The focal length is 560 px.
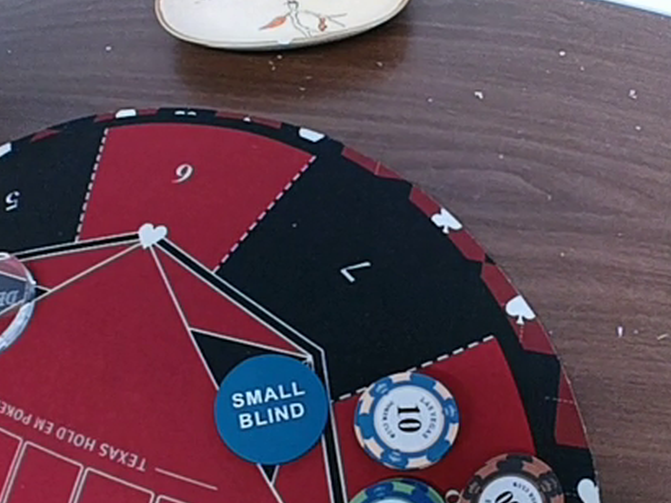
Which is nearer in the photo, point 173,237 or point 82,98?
point 173,237

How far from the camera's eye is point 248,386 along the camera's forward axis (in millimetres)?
230

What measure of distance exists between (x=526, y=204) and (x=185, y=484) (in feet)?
0.713

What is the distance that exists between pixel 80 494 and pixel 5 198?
7.67 inches

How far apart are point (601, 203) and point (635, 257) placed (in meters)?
0.038

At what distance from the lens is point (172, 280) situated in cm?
26.7

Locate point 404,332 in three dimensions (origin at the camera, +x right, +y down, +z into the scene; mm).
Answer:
(30, 36, 244)

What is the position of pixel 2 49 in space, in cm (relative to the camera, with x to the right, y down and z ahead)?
(-30.1, -18.1, 41.5)

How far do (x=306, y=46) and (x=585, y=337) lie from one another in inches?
10.39

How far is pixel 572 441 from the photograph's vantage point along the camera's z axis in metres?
0.210

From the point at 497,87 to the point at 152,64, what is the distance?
240mm

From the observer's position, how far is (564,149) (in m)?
0.305

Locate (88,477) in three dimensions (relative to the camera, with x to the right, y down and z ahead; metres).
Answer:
(-0.110, 0.097, 0.214)

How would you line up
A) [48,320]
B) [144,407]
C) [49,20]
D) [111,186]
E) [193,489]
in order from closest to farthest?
1. [193,489]
2. [144,407]
3. [48,320]
4. [111,186]
5. [49,20]

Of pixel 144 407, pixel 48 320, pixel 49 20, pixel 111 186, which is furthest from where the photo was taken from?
pixel 49 20

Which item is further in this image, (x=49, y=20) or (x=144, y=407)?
(x=49, y=20)

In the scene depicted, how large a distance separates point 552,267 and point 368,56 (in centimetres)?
19.2

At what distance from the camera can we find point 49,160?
1.058 ft

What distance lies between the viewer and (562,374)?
227 mm

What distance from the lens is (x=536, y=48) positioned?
362mm

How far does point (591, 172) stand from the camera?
11.61 inches

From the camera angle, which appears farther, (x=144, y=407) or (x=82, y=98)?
(x=82, y=98)

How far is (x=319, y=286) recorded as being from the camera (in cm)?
26.0
